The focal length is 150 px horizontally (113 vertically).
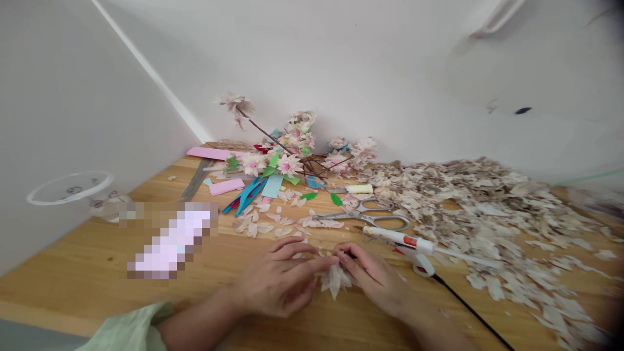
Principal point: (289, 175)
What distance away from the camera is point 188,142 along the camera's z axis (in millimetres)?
515

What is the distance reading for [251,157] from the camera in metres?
0.401

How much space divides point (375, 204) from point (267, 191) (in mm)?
285

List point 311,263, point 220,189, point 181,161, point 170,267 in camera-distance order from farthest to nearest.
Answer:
1. point 181,161
2. point 220,189
3. point 170,267
4. point 311,263

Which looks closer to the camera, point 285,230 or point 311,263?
point 311,263

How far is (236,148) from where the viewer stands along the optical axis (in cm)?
55.7

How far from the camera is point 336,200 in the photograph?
1.321 ft

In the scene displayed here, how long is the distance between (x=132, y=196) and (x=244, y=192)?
0.256 meters

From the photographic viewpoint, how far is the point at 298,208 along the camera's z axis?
37.1cm

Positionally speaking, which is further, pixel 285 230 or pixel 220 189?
pixel 220 189

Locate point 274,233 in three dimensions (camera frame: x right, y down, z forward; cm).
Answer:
(-3.0, 15.5, 31.3)

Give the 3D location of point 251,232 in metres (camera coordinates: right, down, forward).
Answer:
(-0.076, 0.152, 0.311)

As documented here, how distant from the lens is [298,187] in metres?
0.430

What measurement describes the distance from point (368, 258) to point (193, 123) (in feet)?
2.241

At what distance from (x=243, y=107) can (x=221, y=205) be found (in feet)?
1.077

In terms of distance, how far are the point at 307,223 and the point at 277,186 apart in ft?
0.484

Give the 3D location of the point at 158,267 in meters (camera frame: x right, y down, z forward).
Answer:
(-0.221, 0.207, 0.261)

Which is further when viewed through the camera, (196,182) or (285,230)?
(196,182)

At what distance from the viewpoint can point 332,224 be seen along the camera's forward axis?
1.107 ft

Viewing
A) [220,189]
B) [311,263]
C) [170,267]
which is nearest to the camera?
[311,263]

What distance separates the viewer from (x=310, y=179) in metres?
0.441

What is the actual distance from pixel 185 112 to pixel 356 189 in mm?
645

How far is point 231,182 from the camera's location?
1.376 ft
